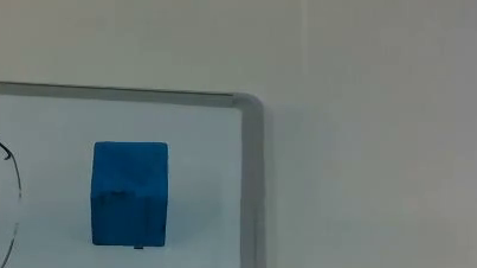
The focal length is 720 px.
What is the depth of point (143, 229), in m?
0.476
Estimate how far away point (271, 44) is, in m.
0.648
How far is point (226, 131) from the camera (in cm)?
56.9
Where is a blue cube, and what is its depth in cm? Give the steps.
Pixel: (129, 170)
Edge pixels: (129, 142), (129, 246)
Size in pixels = 246 − 142 = 104 px
Actual size ≈ 6.9 cm
Depth = focal length × actual size ÷ size in pixels = 720 × 6.9 ÷ 104 = 47.8 cm
